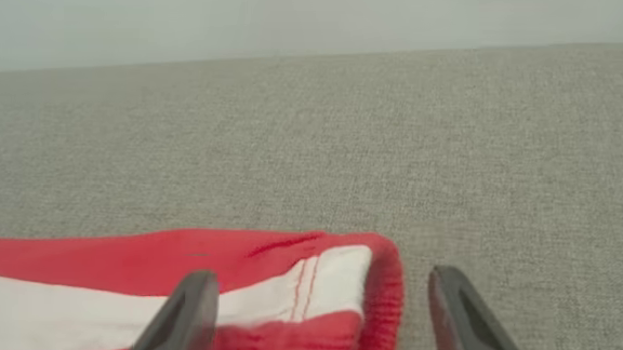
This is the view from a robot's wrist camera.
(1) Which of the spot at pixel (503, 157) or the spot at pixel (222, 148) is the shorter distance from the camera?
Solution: the spot at pixel (503, 157)
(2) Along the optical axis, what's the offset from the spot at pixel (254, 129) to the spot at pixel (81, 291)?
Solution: -11.5 cm
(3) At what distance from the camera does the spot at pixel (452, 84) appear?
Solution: 29.7 cm
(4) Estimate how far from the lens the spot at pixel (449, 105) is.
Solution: 27.6 cm
